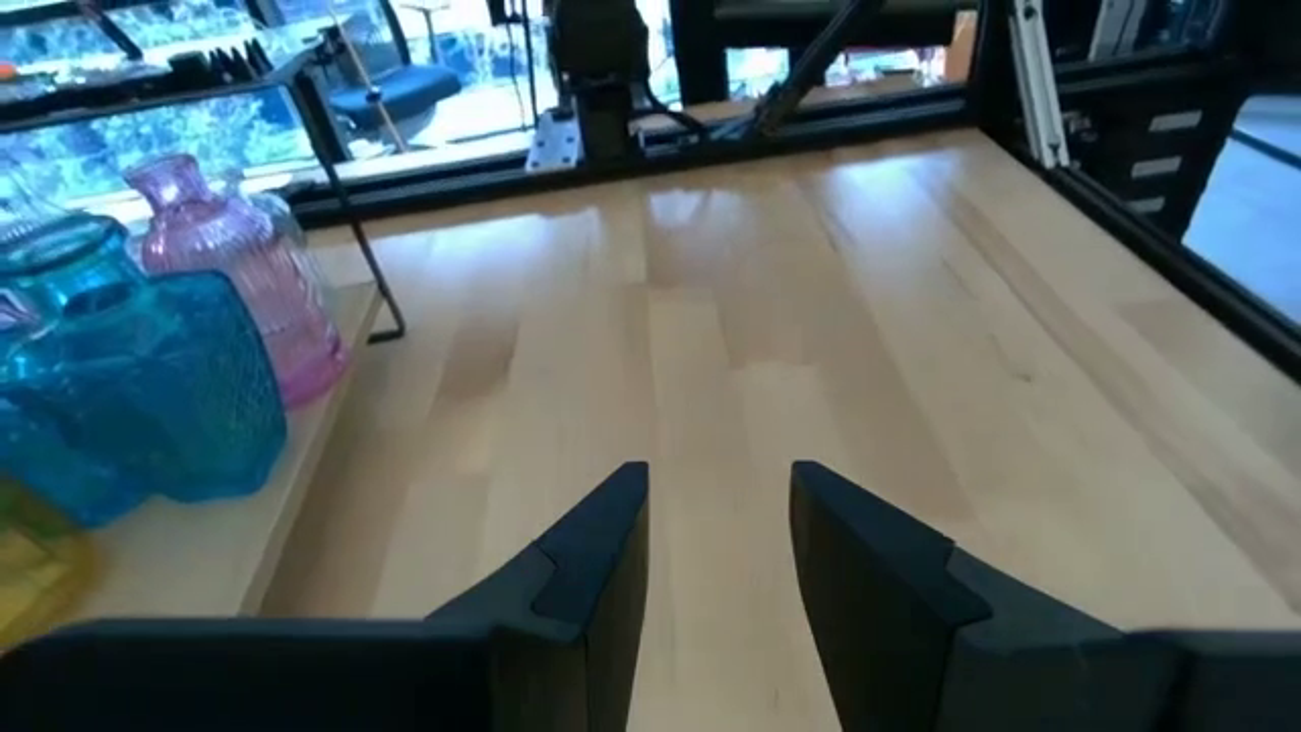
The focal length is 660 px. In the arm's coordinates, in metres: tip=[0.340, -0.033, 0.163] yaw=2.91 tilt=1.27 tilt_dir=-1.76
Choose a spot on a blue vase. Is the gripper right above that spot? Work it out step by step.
Blue vase: pixel (143, 413)
Going straight down, the gripper lands: below the picture
Gap right in the picture: about -0.230 m
Gap up in the picture: about 0.124 m
Picture right, in the arm's axes = (cos(yaw), sin(yaw)) = (cos(2.91), sin(2.91)) = (-0.973, 0.230)
Picture up, in the arm's axes = (-sin(yaw), cos(yaw)) = (-0.230, -0.973)
Move = gap right * picture right + gap up * picture up = -0.230 * (-0.973, 0.230) + 0.124 * (-0.230, -0.973) = (0.195, -0.174) m
New position = tip + move = (0.340, -0.033) + (0.195, -0.174) = (0.535, -0.207) m
Distance to move = sqrt(0.195^2 + (-0.174)^2) = 0.261 m
Lined up (within 0.02 m)? 0.261 >= 0.02, so no
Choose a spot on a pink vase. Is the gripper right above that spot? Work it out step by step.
Pink vase: pixel (210, 232)
Going straight down, the gripper lands: below the picture
Gap right in the picture: about -0.228 m
Gap up in the picture: about 0.210 m
Picture right, in the arm's axes = (cos(yaw), sin(yaw)) = (cos(2.91), sin(2.91)) = (-0.973, 0.230)
Picture up, in the arm's axes = (-sin(yaw), cos(yaw)) = (-0.230, -0.973)
Move = gap right * picture right + gap up * picture up = -0.228 * (-0.973, 0.230) + 0.210 * (-0.230, -0.973) = (0.174, -0.257) m
New position = tip + move = (0.340, -0.033) + (0.174, -0.257) = (0.514, -0.290) m
Distance to move = sqrt(0.174^2 + (-0.257)^2) = 0.310 m
Lined up (within 0.02 m)? 0.310 >= 0.02, so no
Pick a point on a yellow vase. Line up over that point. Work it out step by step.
Yellow vase: pixel (47, 556)
Going straight down, the gripper lands: below the picture
Gap right in the picture: about -0.287 m
Gap up in the picture: about 0.097 m
Picture right, in the arm's axes = (cos(yaw), sin(yaw)) = (cos(2.91), sin(2.91)) = (-0.973, 0.230)
Picture up, in the arm's axes = (-sin(yaw), cos(yaw)) = (-0.230, -0.973)
Move = gap right * picture right + gap up * picture up = -0.287 * (-0.973, 0.230) + 0.097 * (-0.230, -0.973) = (0.257, -0.160) m
New position = tip + move = (0.340, -0.033) + (0.257, -0.160) = (0.597, -0.193) m
Distance to move = sqrt(0.257^2 + (-0.160)^2) = 0.303 m
Lined up before moving (within 0.02 m)? 0.303 >= 0.02, so no
